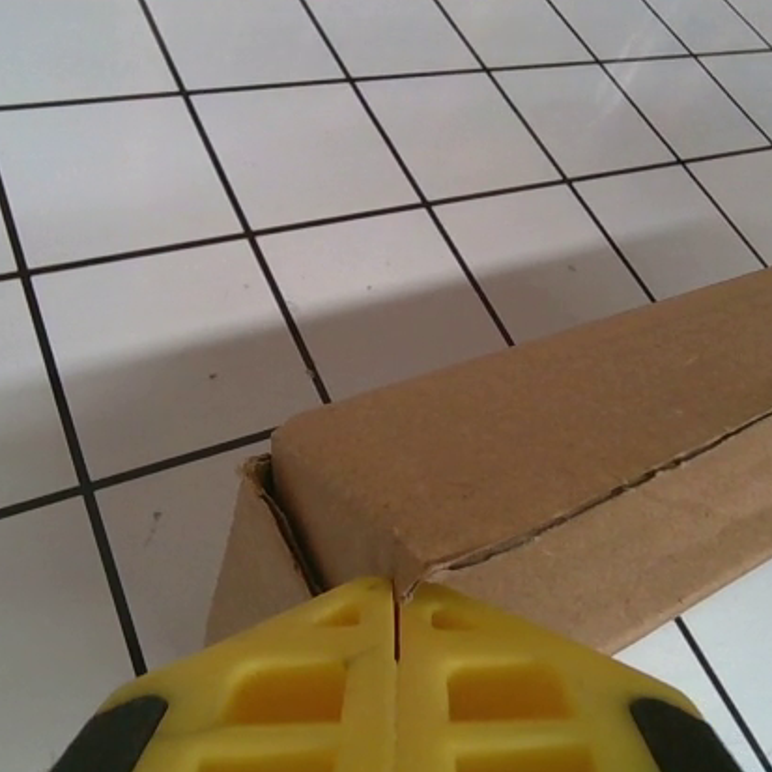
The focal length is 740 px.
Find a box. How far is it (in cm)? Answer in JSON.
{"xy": [584, 477], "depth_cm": 10.9}
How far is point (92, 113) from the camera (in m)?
0.363
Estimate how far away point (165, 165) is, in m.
0.358
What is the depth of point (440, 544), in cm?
9.3
